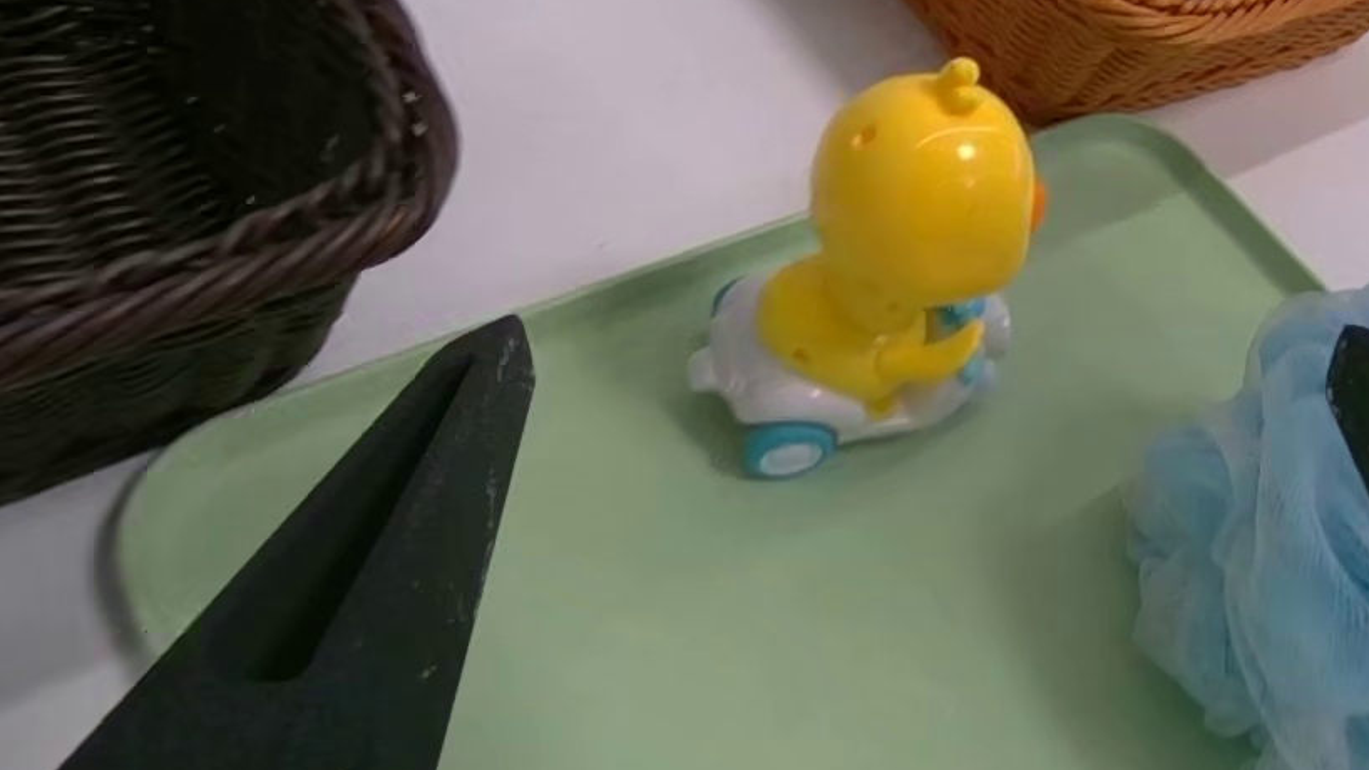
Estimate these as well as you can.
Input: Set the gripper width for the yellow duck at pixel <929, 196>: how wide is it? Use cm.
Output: 5.1 centimetres
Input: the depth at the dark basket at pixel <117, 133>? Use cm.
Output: 30.9 centimetres
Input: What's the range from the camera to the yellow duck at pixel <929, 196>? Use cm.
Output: 23.3 centimetres
